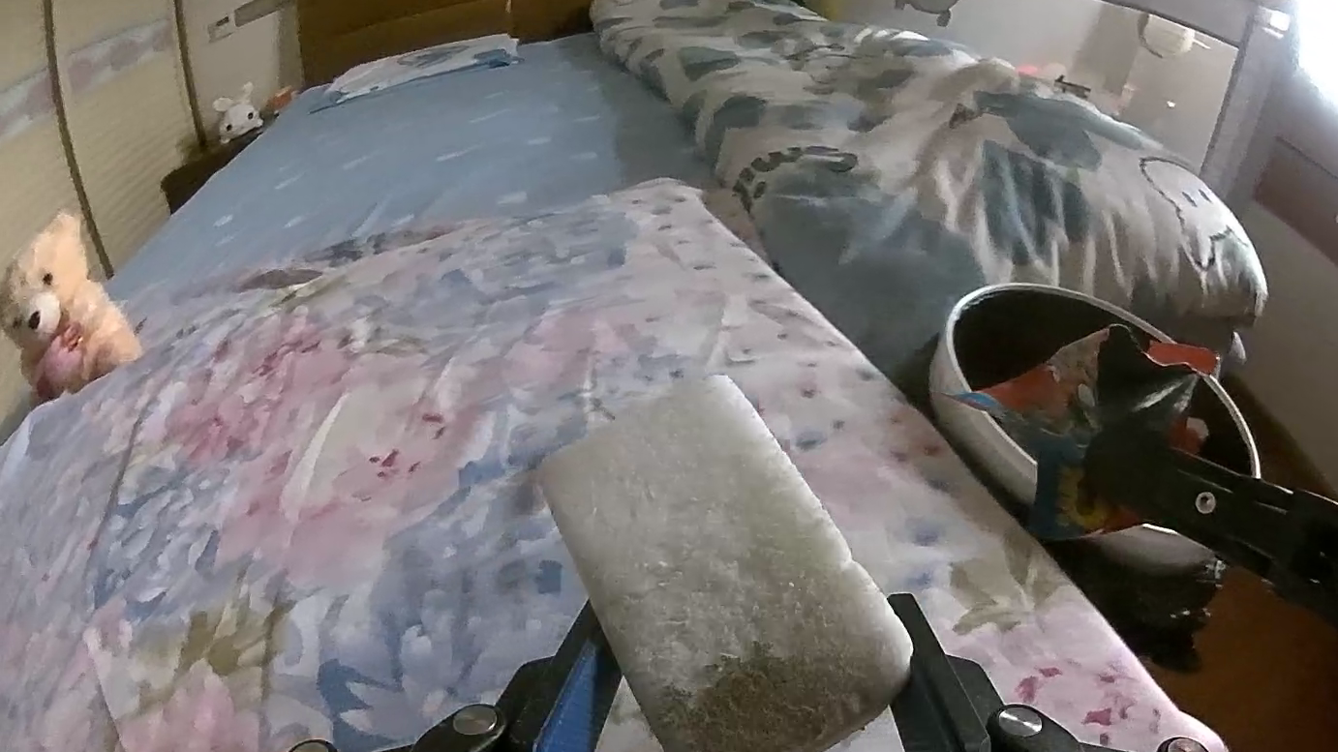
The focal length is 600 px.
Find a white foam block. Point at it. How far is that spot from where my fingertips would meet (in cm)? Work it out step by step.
Where the fingertips would meet: pixel (745, 611), depth ≈ 13.1 cm
White foam block: pixel (755, 643), depth ≈ 9.6 cm
Ahead = object depth - fingertip depth = 9.6 - 13.1 = -3.5 cm
Right of the fingertips ≈ 0.2 cm
Down from the fingertips ≈ -0.4 cm
Distance = √(ahead² + right² + down²) = √((-3.5)² + 0.2² + (-0.4)²) = 3.5 cm
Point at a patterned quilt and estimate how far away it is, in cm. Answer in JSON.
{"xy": [900, 171], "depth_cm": 44.4}
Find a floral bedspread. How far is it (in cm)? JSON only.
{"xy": [288, 529], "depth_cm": 21.0}
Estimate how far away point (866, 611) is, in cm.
9.8
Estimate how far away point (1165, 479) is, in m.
0.11
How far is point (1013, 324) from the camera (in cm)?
34.6
